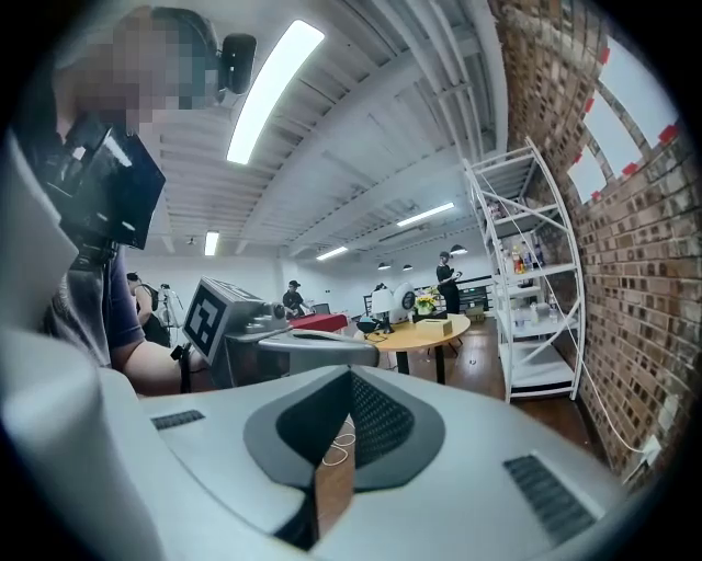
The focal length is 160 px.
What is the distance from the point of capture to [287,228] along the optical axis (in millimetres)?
3730

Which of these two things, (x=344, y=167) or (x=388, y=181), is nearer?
(x=344, y=167)

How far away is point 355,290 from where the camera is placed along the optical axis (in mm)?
4734

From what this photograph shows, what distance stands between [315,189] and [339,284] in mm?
2860

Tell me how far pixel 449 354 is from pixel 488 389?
0.955m

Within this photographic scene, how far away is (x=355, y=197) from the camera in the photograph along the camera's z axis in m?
2.958

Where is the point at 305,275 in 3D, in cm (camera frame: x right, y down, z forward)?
(-134.1, -7.9, 490.4)

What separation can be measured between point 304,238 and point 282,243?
34.68 inches

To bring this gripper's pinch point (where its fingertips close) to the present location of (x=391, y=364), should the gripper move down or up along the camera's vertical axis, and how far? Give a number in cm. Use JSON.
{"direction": "down", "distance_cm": 113.4}

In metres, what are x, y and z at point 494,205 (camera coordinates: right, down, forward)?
(1.362, -0.688, 1.191)

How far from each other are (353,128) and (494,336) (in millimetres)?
3431

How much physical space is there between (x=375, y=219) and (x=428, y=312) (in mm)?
2963

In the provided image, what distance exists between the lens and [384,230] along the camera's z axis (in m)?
4.142

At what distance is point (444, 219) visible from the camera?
3.974 m

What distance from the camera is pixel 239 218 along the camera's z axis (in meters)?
2.824

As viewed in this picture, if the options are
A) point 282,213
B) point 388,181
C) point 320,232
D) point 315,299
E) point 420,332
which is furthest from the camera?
point 315,299

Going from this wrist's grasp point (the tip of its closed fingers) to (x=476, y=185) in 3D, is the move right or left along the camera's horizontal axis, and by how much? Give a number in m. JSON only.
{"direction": "right", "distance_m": 0.935}

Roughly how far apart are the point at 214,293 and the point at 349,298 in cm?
467.6

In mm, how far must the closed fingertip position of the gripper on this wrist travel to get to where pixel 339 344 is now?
31

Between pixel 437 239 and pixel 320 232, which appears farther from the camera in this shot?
pixel 437 239

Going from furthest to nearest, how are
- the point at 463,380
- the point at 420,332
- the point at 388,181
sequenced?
the point at 388,181 → the point at 463,380 → the point at 420,332

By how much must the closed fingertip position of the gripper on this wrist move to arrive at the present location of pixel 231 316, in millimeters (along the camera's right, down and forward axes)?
(-89, -22, 11)

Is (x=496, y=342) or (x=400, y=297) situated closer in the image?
(x=400, y=297)

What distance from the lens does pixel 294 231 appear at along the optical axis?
3999 millimetres

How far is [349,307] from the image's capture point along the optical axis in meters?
4.763

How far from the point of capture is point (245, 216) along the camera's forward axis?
280.6 cm

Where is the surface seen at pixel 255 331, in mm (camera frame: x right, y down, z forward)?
(-88, 49, 137)
